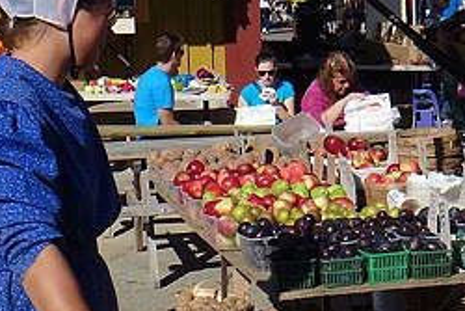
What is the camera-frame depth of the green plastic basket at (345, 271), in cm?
474.2
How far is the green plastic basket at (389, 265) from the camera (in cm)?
479.3
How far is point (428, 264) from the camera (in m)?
4.859
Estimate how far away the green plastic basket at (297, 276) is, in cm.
472.3
